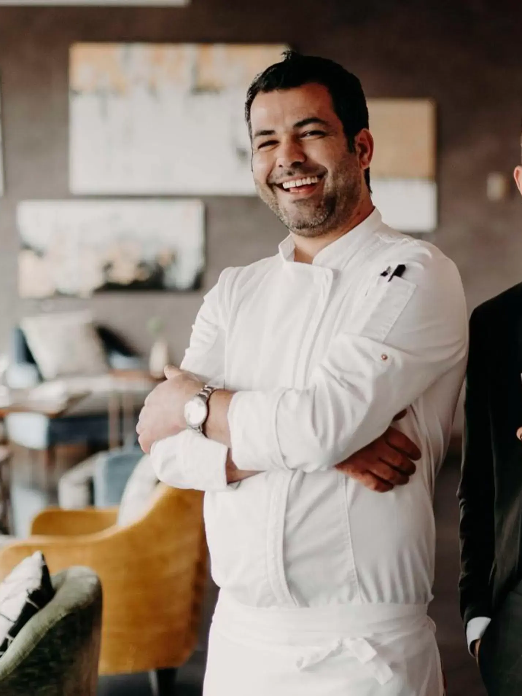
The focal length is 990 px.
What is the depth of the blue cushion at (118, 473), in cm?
444.1
